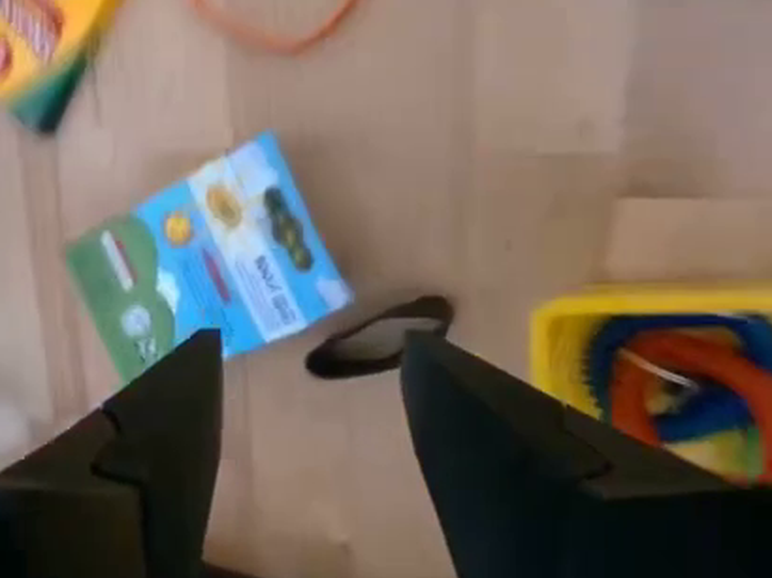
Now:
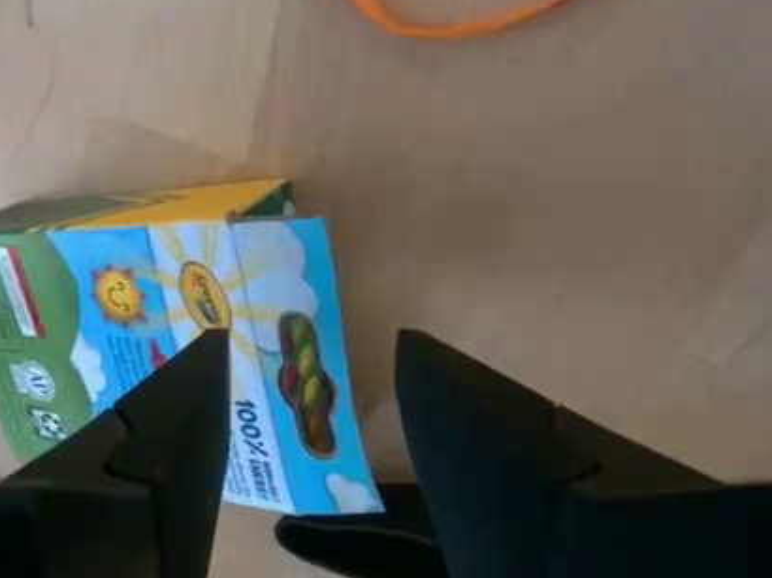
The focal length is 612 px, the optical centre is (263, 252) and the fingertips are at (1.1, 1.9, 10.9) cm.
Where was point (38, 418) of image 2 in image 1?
[142, 347]
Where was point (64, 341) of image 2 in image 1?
[151, 278]
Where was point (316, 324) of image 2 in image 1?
[282, 187]
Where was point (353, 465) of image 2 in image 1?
[327, 268]
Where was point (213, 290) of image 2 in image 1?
[226, 197]
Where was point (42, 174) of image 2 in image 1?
[118, 206]
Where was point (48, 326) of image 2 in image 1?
[139, 273]
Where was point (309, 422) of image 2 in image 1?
[296, 254]
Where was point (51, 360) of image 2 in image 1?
[145, 297]
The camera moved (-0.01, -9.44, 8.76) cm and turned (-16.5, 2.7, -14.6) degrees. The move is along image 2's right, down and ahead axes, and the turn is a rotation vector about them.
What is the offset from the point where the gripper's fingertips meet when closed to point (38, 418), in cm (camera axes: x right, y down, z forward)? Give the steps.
Same point in image 1: (142, 347)
Lens distortion: small
With the camera's turn undone = (142, 347) rotated by (16.5, -2.7, 14.6) degrees = (113, 133)
Parallax in y = 133 − 418 = -285 px
Pixels from centre = 133 − 252 = -119 px
Depth = (focal length × move down − pixels from centre × move ahead) ÷ parallax = (612 × (-9.44) − (-119) × 8.76) ÷ (-285) = (-5777.28 − (-1042.44)) ÷ (-285) = -4734.84 ÷ (-285) = 16.6 cm
Right of the camera = (x − centre x) × depth ÷ focal length = (38 − 263) × 16.6 ÷ 612 = -6.1 cm
Down from the camera = (y − centre y) × depth ÷ focal length = (418 − 252) × 16.6 ÷ 612 = 4.5 cm
From the fingertips = (right, down, depth) − fingertips = (-6.1, 4.5, 16.6) − (1.1, 1.9, 10.9) = (-7.2, 2.6, 5.7) cm
Would closing now pinch that exact spot? no
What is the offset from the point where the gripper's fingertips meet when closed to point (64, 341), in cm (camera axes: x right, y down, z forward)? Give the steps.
Same point in image 1: (151, 278)
Lens distortion: small
With the camera's turn undone = (151, 278) rotated by (16.5, -2.7, 14.6) degrees = (136, 65)
Parallax in y = 65 − 341 = -276 px
Pixels from centre = 65 − 252 = -187 px
Depth = (focal length × move down − pixels from centre × move ahead) ÷ parallax = (612 × (-9.44) − (-187) × 8.76) ÷ (-276) = (-5777.28 − (-1638.12)) ÷ (-276) = -4139.16 ÷ (-276) = 15.0 cm
Right of the camera = (x − centre x) × depth ÷ focal length = (64 − 263) × 15.0 ÷ 612 = -4.9 cm
Down from the camera = (y − centre y) × depth ÷ focal length = (341 − 252) × 15.0 ÷ 612 = 2.2 cm
From the fingertips = (right, down, depth) − fingertips = (-4.9, 2.2, 15.0) − (1.1, 1.9, 10.9) = (-6.0, 0.3, 4.1) cm
Would closing now pinch that exact spot? no
